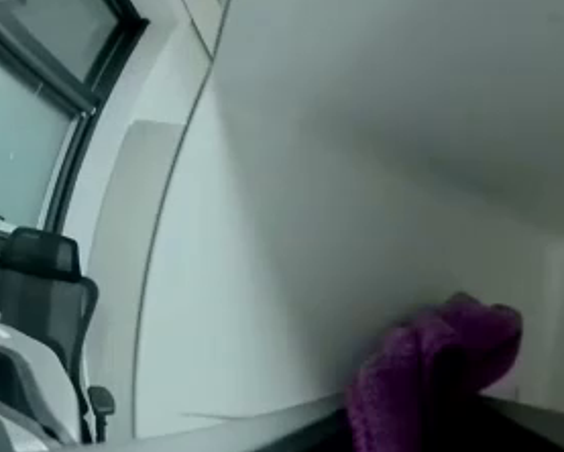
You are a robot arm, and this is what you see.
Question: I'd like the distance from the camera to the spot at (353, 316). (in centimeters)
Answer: roughly 10.4 centimeters

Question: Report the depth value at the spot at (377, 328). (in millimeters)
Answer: roughly 106 millimeters

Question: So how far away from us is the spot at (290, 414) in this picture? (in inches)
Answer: roughly 3.2 inches

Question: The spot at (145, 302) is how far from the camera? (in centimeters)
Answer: roughly 9.4 centimeters

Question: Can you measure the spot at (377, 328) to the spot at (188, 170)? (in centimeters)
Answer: roughly 8.3 centimeters

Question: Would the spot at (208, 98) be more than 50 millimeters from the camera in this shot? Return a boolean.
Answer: true

